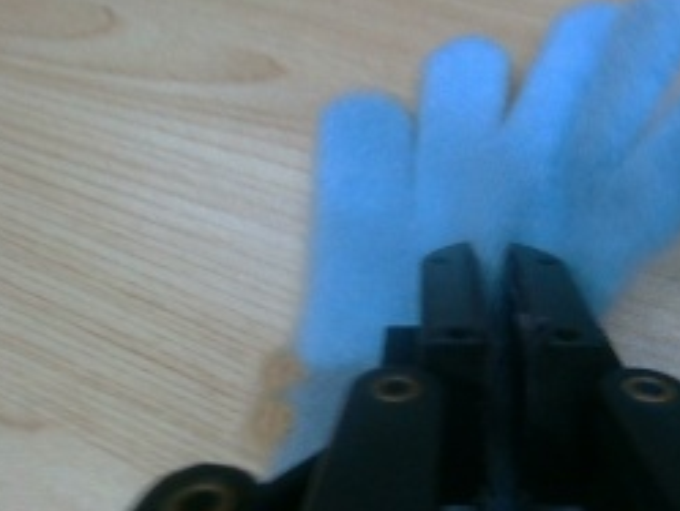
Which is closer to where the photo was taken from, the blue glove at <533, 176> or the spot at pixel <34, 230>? blue glove at <533, 176>
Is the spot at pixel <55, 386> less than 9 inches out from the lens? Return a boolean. True
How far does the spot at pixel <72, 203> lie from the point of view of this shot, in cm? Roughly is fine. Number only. 14
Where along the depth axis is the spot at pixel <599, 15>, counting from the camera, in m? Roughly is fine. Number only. 0.13
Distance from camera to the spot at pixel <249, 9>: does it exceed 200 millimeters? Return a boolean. False
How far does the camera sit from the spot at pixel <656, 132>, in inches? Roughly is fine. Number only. 4
